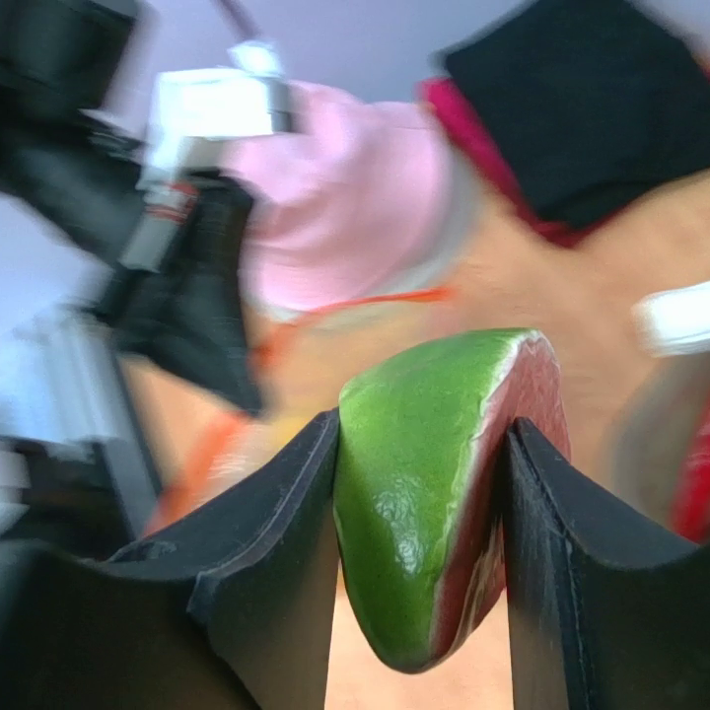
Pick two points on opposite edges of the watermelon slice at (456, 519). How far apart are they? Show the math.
True span ≈ 5.9 cm
Opposite edges: (433, 340), (471, 631)
Span in the image = sqrt((471 - 433)^2 + (631 - 340)^2) = 293 px
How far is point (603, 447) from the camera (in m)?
0.526
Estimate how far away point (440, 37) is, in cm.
76.5
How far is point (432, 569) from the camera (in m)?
0.108
